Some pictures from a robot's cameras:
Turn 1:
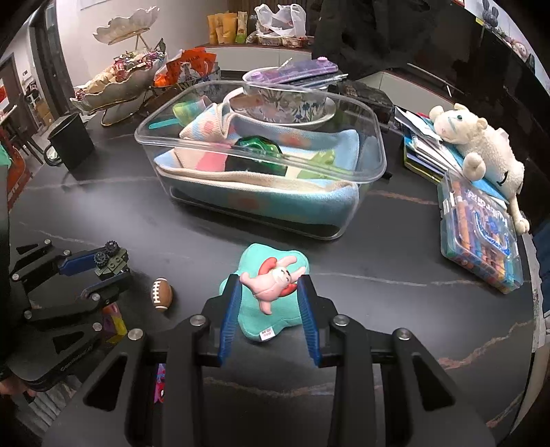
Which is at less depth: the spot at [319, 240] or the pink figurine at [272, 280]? pink figurine at [272, 280]
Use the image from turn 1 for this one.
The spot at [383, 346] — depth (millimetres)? 63
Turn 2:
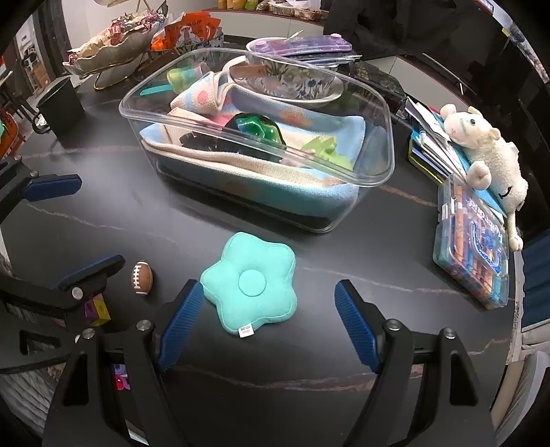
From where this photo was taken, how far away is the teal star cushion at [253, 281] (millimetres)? 154
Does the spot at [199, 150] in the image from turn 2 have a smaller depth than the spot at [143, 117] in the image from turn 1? yes
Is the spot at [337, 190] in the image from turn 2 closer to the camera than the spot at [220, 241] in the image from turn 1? yes
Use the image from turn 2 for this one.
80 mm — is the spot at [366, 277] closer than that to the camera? no
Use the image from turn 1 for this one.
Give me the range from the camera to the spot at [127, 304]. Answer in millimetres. 168
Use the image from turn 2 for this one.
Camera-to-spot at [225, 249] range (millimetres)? 168
